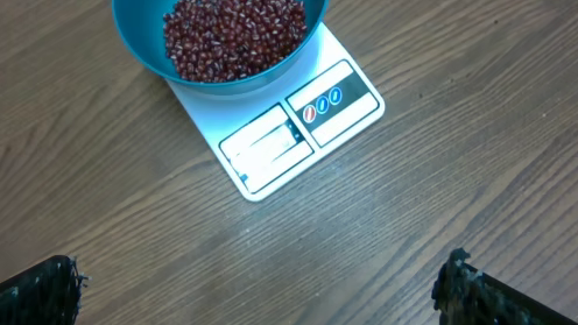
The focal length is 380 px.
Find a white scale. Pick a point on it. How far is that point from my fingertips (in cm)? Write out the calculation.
Where the fingertips would meet: at (258, 278), depth ≈ 9.5 cm
White scale: at (273, 127), depth ≈ 34.2 cm
Forward = object depth - fingertip depth = 34.2 - 9.5 = 24.7 cm
Right of the fingertips ≈ 1.1 cm
Down from the fingertips ≈ -4.9 cm
Straight-line distance = sqrt(forward^2 + right^2 + down^2) = sqrt(24.7^2 + 1.1^2 + (-4.9)^2) = 25.2 cm
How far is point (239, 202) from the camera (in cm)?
34.8
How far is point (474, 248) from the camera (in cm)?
32.0
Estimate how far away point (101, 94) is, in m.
0.388
